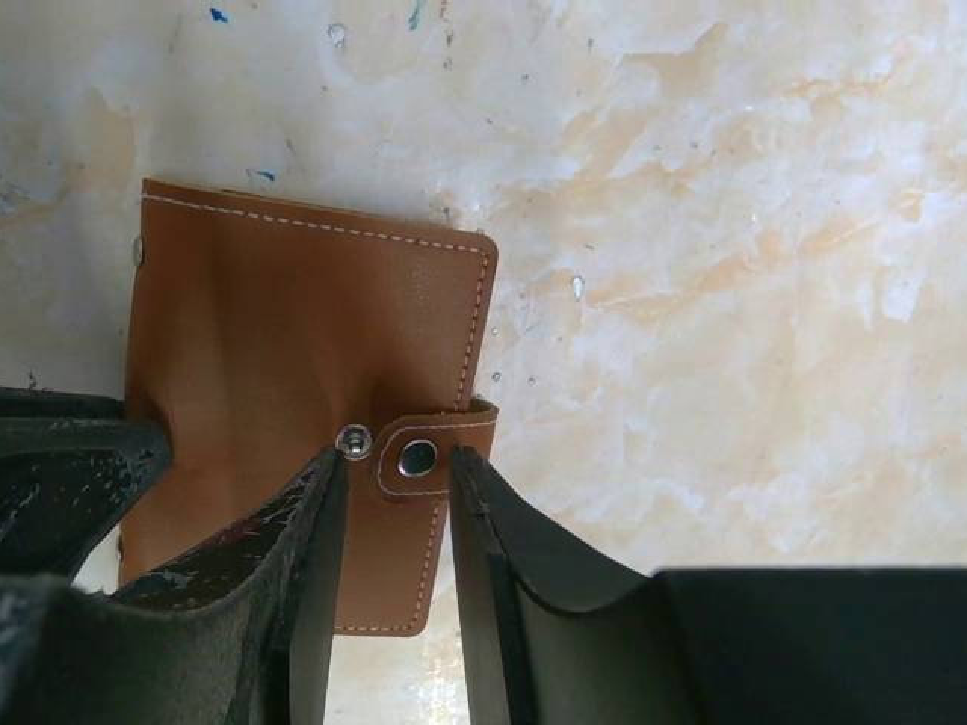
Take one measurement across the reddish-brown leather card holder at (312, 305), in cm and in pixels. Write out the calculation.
Actual span ≈ 8.8 cm
Opposite edges: (127, 388), (490, 444)
Span in the image = √((490 - 127)² + (444 - 388)²) = 367 px
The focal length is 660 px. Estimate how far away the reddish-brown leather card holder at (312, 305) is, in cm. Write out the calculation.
Distance from the camera = focal length × actual span / span in the image = 660 × 8.8 / 367 = 15.8 cm
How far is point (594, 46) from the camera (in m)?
0.16
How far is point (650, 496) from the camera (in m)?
0.20
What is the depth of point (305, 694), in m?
0.09
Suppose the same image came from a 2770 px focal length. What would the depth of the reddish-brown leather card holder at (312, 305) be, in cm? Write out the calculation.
Distance from the camera = focal length × actual span / span in the image = 2770 × 8.8 / 367 = 66.4 cm
